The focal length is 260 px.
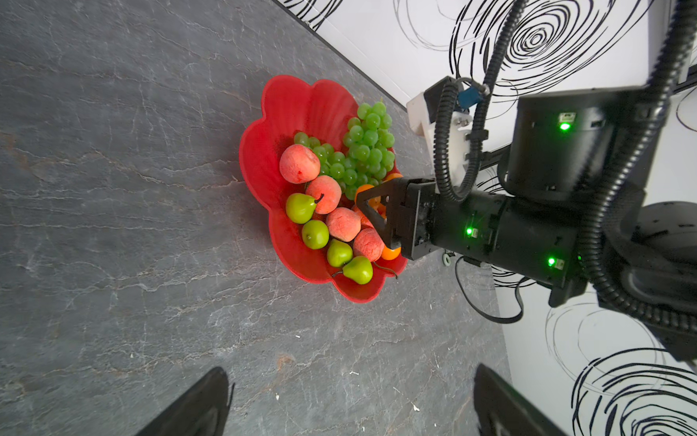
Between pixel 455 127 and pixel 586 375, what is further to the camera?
pixel 586 375

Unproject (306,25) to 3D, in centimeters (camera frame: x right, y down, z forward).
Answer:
(-6.9, -29.8, 44.7)

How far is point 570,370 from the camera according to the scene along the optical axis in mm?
599

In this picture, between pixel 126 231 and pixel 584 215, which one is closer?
pixel 584 215

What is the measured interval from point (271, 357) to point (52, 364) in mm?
146

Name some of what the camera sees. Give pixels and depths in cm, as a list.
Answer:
- bowl (300, 102): 31.4 cm

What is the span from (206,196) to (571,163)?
28.2cm

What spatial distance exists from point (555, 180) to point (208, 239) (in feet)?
0.888

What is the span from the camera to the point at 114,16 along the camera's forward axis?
0.771ft

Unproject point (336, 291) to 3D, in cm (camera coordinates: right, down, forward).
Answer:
(-1.4, 8.7, 32.7)

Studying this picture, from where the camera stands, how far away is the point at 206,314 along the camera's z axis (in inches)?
8.81

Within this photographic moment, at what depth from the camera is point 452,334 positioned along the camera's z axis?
0.490 m

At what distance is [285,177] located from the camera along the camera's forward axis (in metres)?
0.299

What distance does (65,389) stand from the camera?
162 millimetres

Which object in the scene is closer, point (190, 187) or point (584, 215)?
point (584, 215)

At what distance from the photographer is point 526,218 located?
0.192 metres

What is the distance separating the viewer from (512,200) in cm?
20.6

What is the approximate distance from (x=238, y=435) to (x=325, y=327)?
0.390ft
